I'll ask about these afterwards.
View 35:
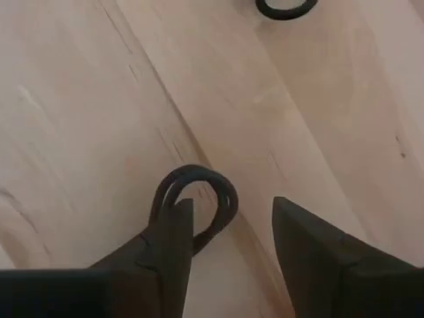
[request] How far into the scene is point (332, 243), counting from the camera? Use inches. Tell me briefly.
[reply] Around 2.7 inches.
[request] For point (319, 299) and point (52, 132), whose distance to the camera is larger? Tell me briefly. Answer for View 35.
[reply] That would be point (52, 132).
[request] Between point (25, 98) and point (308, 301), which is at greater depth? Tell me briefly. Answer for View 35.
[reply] Point (25, 98), by depth.
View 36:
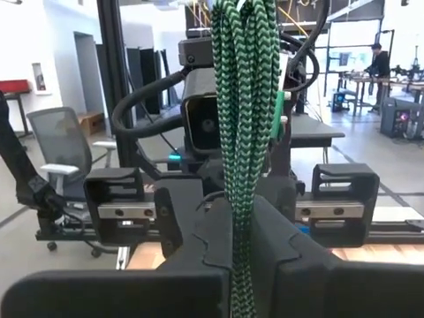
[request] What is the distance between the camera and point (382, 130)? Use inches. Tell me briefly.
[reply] It's about 197.5 inches away.
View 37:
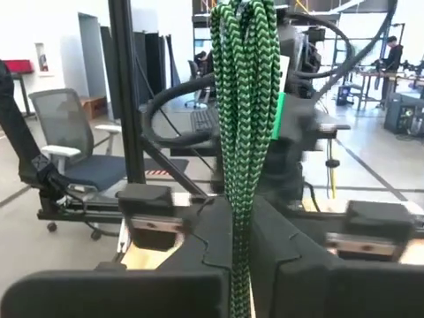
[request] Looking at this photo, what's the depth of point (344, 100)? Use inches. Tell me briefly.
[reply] Estimated at 225.6 inches.
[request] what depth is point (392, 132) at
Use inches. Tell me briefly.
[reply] That's 189.5 inches.
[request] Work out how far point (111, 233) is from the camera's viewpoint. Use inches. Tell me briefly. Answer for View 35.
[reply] It's 4.8 inches away.
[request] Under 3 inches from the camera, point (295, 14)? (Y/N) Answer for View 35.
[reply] N.
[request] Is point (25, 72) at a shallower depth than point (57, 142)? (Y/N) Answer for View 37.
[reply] N.
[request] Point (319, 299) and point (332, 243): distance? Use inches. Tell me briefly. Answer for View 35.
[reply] Just about 0.6 inches.
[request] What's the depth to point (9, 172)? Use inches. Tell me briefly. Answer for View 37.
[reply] 126.0 inches or so.
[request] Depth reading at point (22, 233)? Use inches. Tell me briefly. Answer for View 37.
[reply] About 83.9 inches from the camera.
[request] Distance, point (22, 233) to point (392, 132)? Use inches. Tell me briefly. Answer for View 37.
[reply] Best guess: 209.2 inches.
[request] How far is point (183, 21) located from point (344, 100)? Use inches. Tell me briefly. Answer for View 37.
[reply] Straight line: 137.9 inches.
